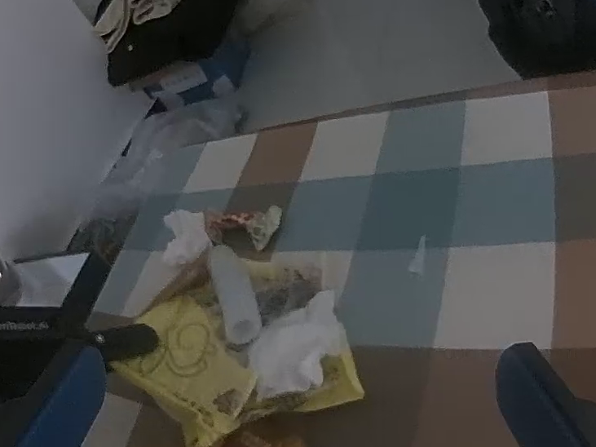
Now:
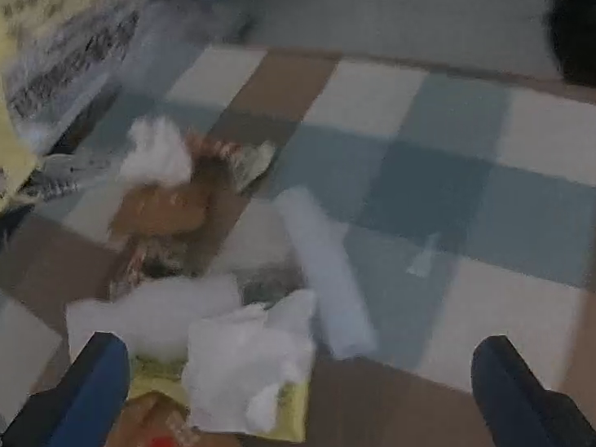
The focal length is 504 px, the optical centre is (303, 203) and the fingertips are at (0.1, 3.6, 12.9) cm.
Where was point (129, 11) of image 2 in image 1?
[129, 135]
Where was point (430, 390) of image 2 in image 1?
[447, 356]
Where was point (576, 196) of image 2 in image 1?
[538, 170]
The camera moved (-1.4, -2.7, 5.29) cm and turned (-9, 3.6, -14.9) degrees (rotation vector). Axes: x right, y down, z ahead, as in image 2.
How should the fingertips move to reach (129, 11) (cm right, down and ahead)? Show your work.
In image 1: (129, 135)
Lens distortion: too large to triangulate
Estimated depth ≈ 21.2 cm
Right of the camera ≈ -8.1 cm
Down from the camera ≈ -8.9 cm
Offset = (right, down, depth) - fingertips = (-8.1, -8.9, 21.2) - (0.1, 3.6, 12.9) = (-8.2, -12.5, 8.3) cm
Would the fingertips close on that exact spot? no
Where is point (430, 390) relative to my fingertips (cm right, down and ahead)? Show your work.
In image 1: (447, 356)
Lens distortion: large, but it has little effect on this depth
Corrected for the turn = (447, 356) rotated by (9, -3.6, 14.9) degrees = (377, 298)
Disparity in y = 298 - 390 = -92 px
Pixels from centre = 298 - 203 = 95 px
Depth = (focal length * move down - pixels from centre * move ahead) / disparity = (504 * (-2.7) - 95 * 5.29) / (-92) = (-1360.8 - 502.55) / (-92) = -1863.35 / (-92) = 20.3 cm
Right of the camera ≈ 5.4 cm
Down from the camera ≈ 8.1 cm
Offset = (right, down, depth) - fingertips = (5.4, 8.1, 20.3) - (0.1, 3.6, 12.9) = (5.3, 4.5, 7.4) cm
Would the fingertips close on that exact spot? no
